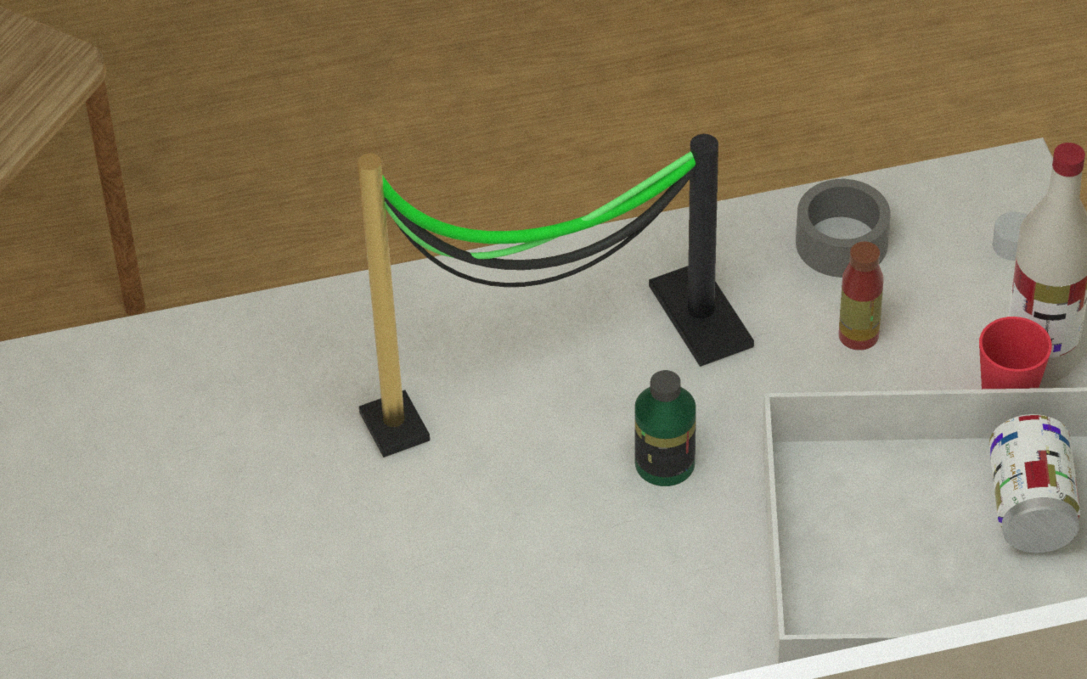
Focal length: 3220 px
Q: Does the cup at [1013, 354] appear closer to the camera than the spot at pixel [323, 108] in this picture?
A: Yes.
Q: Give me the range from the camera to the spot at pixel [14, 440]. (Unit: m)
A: It's 3.30m away.
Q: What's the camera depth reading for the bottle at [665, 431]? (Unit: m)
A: About 3.17m.
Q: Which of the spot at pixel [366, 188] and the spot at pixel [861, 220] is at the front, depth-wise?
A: The nearer one is the spot at pixel [366, 188].
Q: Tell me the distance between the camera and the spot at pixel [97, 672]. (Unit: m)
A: I'd say 3.11m.
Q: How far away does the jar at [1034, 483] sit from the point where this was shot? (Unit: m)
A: Close to 3.13m.
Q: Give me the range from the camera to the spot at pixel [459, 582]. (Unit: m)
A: The spot at pixel [459, 582] sits about 3.17m away.
